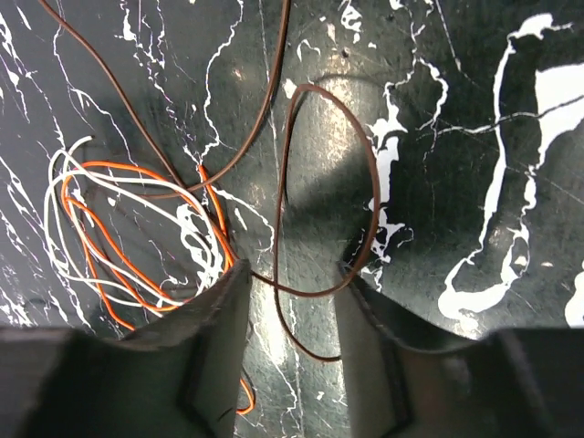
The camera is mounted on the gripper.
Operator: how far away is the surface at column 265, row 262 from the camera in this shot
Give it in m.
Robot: 0.171 meters
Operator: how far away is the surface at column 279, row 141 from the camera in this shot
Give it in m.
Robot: 0.137 meters
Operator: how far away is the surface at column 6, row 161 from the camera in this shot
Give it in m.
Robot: 0.238 meters
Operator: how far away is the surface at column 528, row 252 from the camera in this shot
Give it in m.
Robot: 0.115 meters
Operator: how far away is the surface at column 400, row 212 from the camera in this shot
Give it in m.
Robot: 0.128 meters
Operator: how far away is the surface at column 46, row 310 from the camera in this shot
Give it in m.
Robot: 0.338 meters
